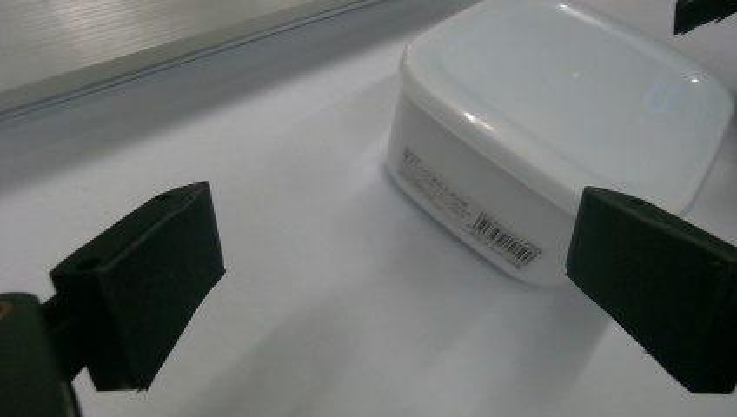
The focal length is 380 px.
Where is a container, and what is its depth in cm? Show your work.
Position in the image: (520, 132)
Opposite edges: (402, 61), (684, 211)
Size in pixels = sqrt((684 - 402)**2 + (211 - 61)**2) = 319 px
Actual size ~ 10.9 cm
Depth = focal length * actual size / size in pixels = 380 * 10.9 / 319 = 13.0 cm
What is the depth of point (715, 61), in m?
0.322
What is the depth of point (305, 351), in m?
0.135
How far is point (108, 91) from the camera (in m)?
0.193
